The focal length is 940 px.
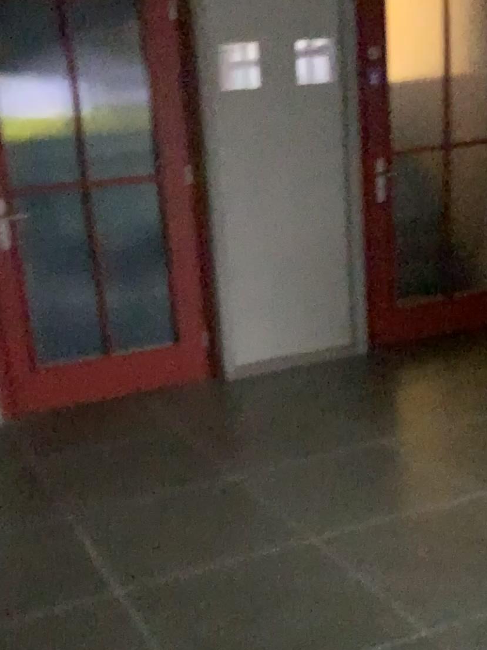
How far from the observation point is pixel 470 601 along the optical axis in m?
2.70

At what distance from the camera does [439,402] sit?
450 cm

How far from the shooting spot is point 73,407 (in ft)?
15.7

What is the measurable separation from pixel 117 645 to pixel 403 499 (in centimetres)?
128

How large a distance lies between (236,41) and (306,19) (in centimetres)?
44

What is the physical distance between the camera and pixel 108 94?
15.7 feet

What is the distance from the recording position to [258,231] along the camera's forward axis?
5.04 m

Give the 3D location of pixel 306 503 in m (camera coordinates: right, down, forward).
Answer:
(0.24, 0.67, 3.47)

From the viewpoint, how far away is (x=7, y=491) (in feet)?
12.5

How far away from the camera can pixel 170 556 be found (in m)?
3.13

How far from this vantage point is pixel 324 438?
4.13 meters

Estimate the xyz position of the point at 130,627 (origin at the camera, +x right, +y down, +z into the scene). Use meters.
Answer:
(-0.33, 0.88, 2.70)

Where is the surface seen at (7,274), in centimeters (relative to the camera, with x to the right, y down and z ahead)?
(-116, -24, 469)

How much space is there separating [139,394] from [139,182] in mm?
1090

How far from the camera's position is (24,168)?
4.76 meters
